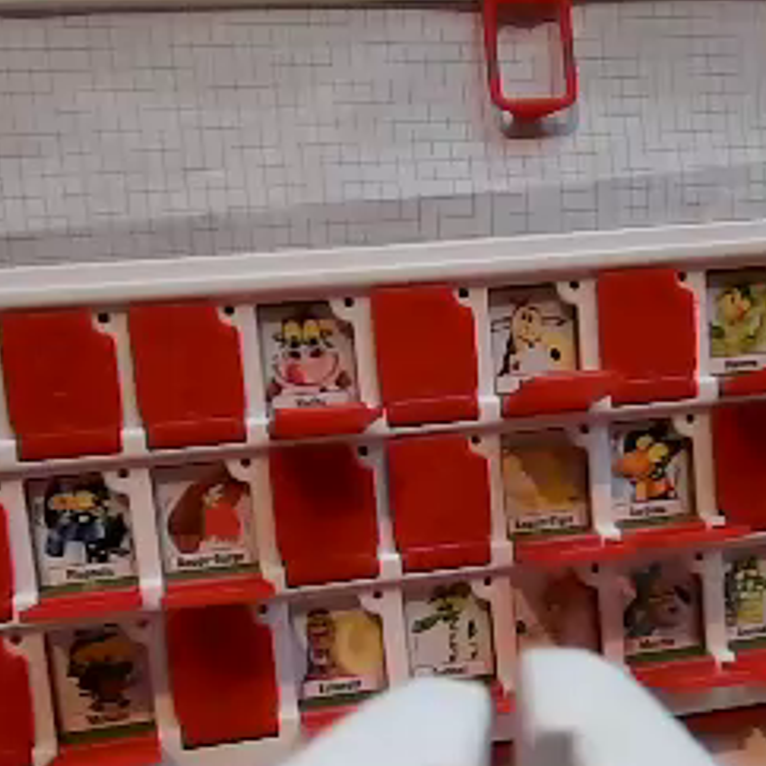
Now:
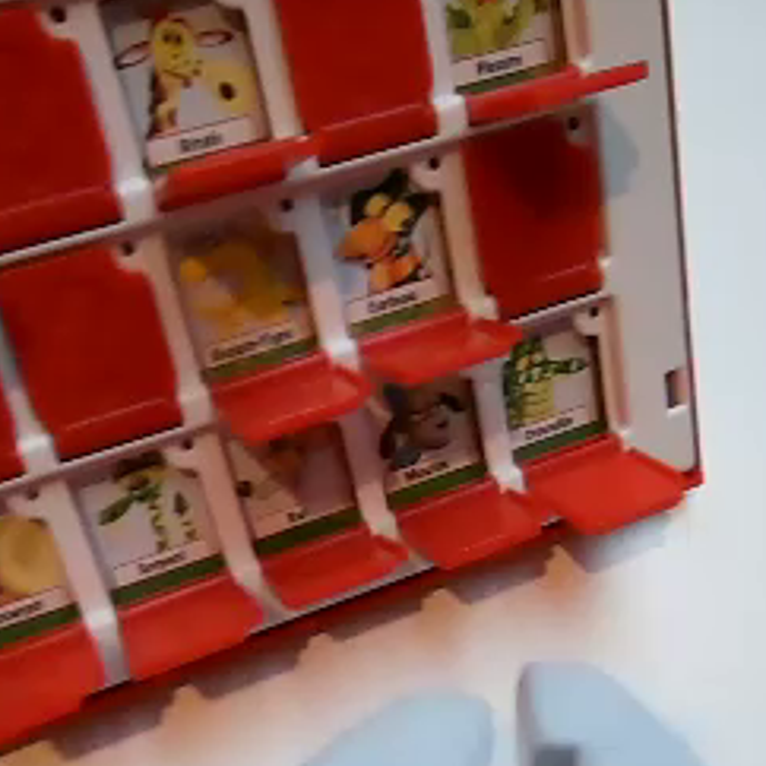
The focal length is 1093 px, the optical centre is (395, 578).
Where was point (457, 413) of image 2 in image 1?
[686, 603]
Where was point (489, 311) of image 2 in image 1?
[720, 523]
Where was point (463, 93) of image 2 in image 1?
[716, 376]
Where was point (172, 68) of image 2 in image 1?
[523, 335]
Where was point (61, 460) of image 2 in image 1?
[403, 571]
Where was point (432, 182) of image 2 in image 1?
[687, 431]
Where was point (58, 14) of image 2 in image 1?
[463, 292]
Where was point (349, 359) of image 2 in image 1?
[614, 537]
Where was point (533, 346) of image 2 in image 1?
[750, 564]
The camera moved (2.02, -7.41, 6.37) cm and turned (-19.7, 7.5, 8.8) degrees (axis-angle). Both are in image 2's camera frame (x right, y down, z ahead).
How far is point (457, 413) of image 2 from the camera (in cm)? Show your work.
Same point in image 1: (686, 603)
Lens distortion: small
With the camera's turn undone = (686, 603) rotated by (19.7, -7.5, -8.8) degrees = (520, 184)
Disparity in y = 184 - 413 = -229 px
Pixels from centre = 184 - 578 = -394 px
Depth = (focal length × move down - pixels from centre × move ahead) / disparity = (1093 × (-7.41) - (-394) × 6.37) / (-229) = (-8099.13 - (-2509.78)) / (-229) = -5589.35 / (-229) = 24.4 cm
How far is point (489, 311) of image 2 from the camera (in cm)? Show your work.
Same point in image 1: (720, 523)
Lens distortion: small
With the camera's turn undone = (720, 523) rotated by (19.7, -7.5, -8.8) degrees = (547, 90)
Disparity in y = 90 - 311 = -221 px
Pixels from centre = 90 - 578 = -488 px
Depth = (focal length × move down - pixels from centre × move ahead) / disparity = (1093 × (-7.41) - (-488) × 6.37) / (-221) = (-8099.13 - (-3108.56)) / (-221) = -4990.57 / (-221) = 22.6 cm
